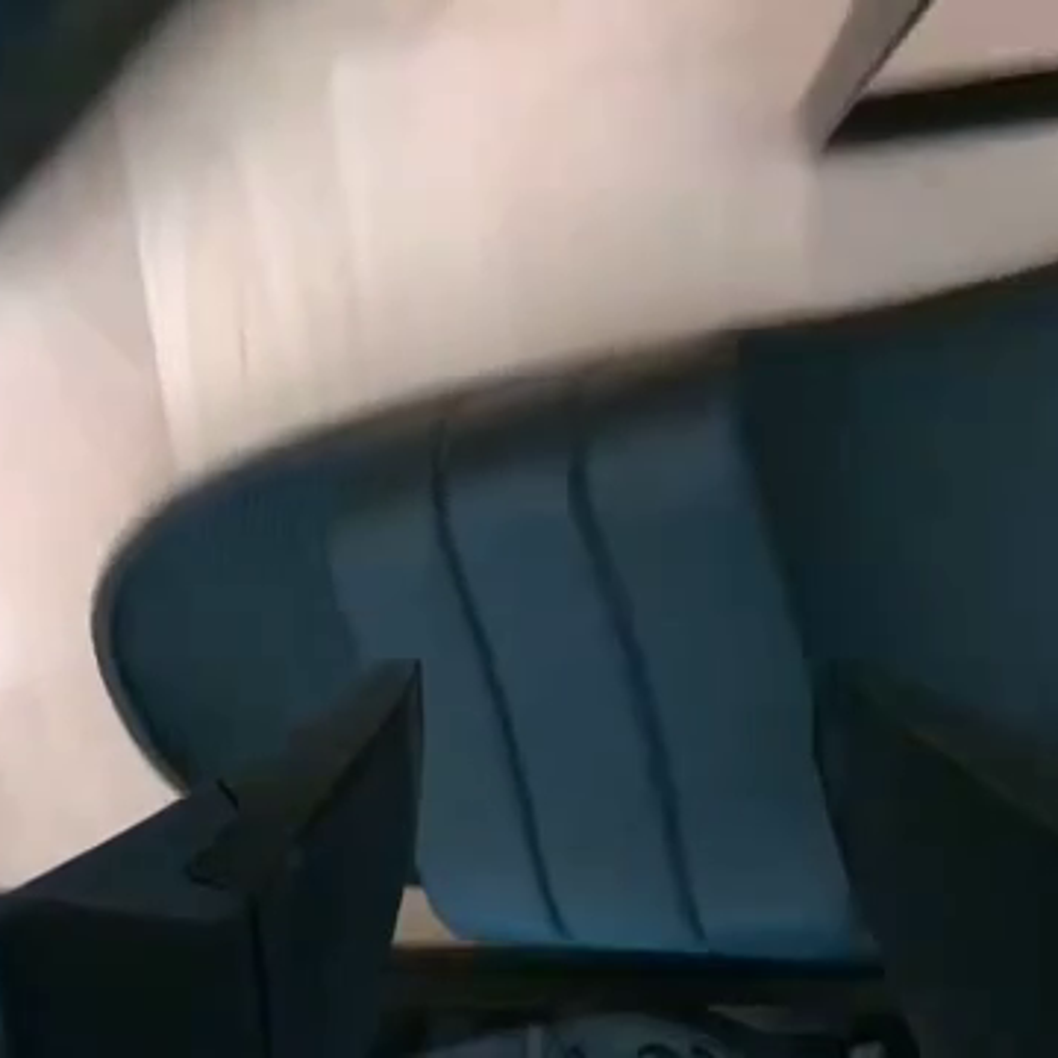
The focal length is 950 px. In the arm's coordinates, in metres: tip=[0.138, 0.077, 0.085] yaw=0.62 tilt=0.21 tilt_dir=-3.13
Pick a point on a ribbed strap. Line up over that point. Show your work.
Ribbed strap: at (595, 662)
Where the gripper would land: (637, 594)
Offset right in the picture ≈ -0.007 m
Offset up in the picture ≈ -0.013 m
Picture right, in the arm's axes = (cos(yaw), sin(yaw)) = (cos(0.62), sin(0.62)) = (0.814, 0.581)
Picture up, in the arm's axes = (-sin(yaw), cos(yaw)) = (-0.581, 0.814)
Move = offset right × picture right + offset up × picture up = -0.007 × (0.814, 0.581) + (-0.013) × (-0.581, 0.814) = (0.002, -0.015) m
Goal = tip + move = (0.138, 0.077) + (0.002, -0.015) = (0.140, 0.062) m
Distance to move = √(0.002² + (-0.015)²) = 0.015 m
Lined up before moving (within 0.02 m)? 0.015 < 0.02, so yes
